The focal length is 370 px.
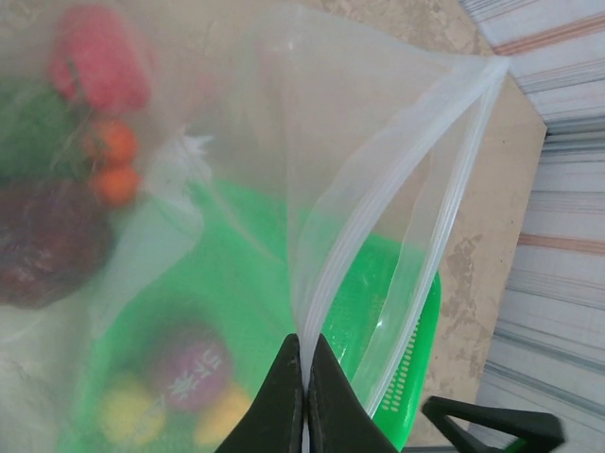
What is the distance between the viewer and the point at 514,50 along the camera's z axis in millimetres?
675

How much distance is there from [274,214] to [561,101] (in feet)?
2.36

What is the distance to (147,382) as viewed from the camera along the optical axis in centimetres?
33.0

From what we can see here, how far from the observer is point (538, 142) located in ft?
2.63

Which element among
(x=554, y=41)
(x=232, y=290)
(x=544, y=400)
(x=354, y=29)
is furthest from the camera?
(x=544, y=400)

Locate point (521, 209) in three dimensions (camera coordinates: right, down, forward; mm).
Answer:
(475, -32, 779)

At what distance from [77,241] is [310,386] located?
0.29 metres

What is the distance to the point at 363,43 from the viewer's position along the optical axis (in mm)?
462

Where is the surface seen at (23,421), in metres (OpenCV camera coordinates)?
(-0.222, 0.159, 0.294)

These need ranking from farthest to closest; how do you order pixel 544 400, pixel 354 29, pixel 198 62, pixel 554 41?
1. pixel 544 400
2. pixel 554 41
3. pixel 354 29
4. pixel 198 62

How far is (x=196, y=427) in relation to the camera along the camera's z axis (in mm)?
350

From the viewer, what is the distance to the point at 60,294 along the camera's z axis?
0.30 meters

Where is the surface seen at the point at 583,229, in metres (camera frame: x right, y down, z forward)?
(0.592, 0.012, 0.757)

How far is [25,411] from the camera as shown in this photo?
29.4cm

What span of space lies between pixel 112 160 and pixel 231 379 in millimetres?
241

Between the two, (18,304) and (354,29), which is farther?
(354,29)

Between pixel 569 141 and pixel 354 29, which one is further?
pixel 569 141

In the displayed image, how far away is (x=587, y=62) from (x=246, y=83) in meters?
0.65

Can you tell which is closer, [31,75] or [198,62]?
[31,75]

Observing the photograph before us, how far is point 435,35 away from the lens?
55.5cm

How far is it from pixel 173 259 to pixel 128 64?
177mm

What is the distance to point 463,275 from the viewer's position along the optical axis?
26.19 inches

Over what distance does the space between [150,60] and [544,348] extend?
0.85 meters
